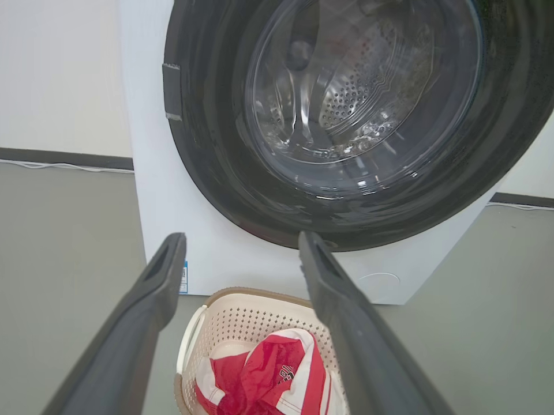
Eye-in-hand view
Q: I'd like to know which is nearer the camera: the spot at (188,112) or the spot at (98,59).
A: The spot at (188,112).
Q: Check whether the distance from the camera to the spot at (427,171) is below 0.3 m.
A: No.
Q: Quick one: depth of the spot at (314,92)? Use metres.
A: Around 0.409 m.
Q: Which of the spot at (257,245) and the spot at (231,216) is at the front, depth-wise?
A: The spot at (231,216).
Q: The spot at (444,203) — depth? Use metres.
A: Around 0.480 m.
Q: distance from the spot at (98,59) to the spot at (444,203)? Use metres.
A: Around 0.990 m.
